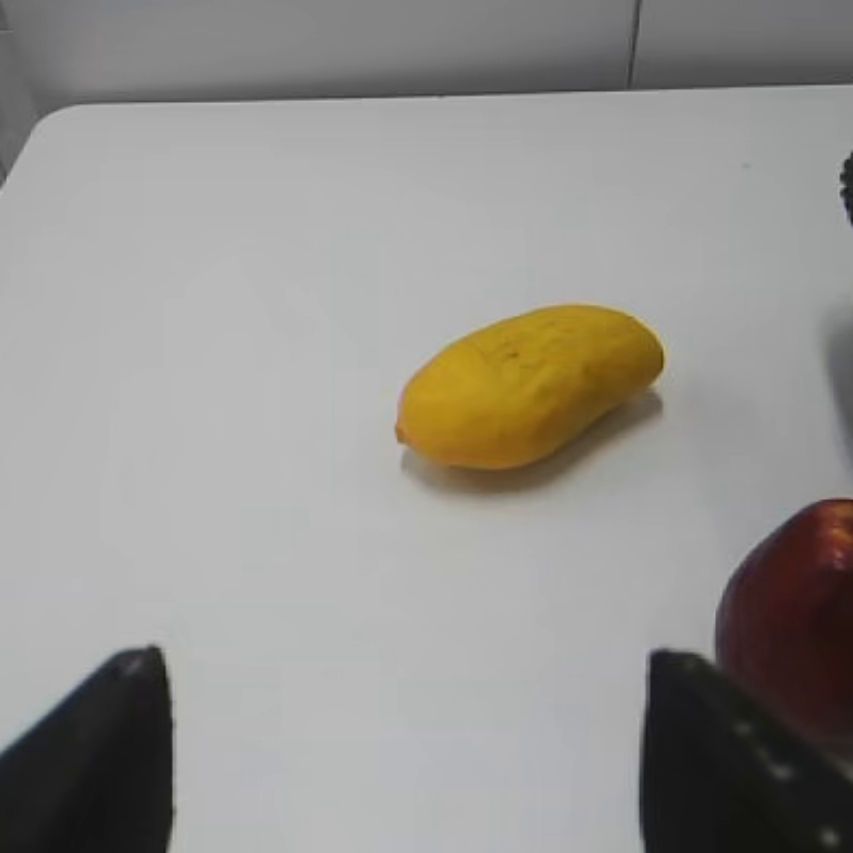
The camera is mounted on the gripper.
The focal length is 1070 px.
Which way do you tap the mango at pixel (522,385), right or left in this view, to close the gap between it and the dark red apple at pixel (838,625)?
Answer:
right
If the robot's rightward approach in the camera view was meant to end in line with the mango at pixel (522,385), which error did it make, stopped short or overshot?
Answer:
stopped short
